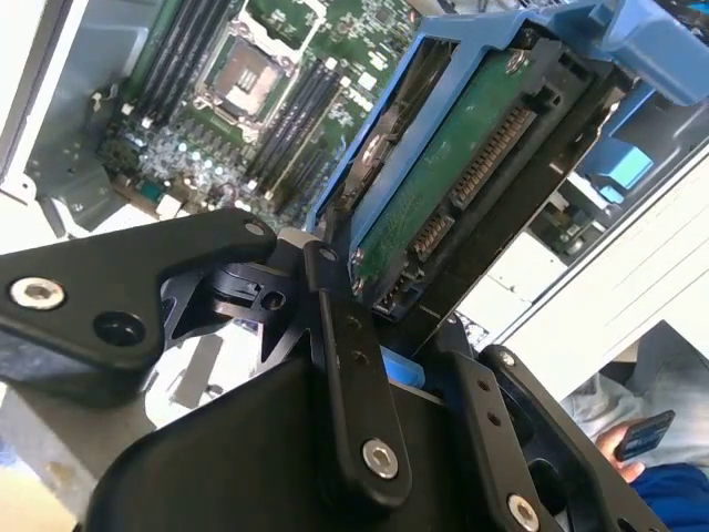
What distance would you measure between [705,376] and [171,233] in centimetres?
126.6

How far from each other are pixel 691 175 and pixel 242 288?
1.198ft

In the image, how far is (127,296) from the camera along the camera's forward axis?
7.4cm

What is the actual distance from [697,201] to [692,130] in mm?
245

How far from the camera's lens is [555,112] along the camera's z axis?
9.3cm

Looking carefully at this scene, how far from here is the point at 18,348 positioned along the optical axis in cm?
6.1

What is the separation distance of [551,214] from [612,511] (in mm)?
363

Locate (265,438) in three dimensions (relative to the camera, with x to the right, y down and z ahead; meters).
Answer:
(-0.014, 0.027, 0.069)

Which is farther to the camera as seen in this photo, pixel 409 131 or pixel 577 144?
pixel 409 131

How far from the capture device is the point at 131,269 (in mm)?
79

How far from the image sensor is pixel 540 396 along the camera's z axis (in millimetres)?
111

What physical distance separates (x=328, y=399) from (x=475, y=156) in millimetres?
64

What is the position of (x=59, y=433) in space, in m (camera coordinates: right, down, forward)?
(-0.041, 0.024, 0.061)

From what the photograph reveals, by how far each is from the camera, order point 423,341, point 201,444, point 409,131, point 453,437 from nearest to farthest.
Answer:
1. point 201,444
2. point 453,437
3. point 423,341
4. point 409,131

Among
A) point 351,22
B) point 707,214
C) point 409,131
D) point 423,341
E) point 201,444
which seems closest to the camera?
point 201,444

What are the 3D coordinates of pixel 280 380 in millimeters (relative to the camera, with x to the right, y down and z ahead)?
(-13, 21, 81)

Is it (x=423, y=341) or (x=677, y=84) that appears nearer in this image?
(x=677, y=84)

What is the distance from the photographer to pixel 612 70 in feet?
0.288

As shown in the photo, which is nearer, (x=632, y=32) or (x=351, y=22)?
(x=632, y=32)

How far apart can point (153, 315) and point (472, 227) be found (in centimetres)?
7.2

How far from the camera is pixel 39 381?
6.4cm

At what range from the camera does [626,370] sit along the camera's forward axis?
1112 mm

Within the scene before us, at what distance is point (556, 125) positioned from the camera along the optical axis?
0.311 ft
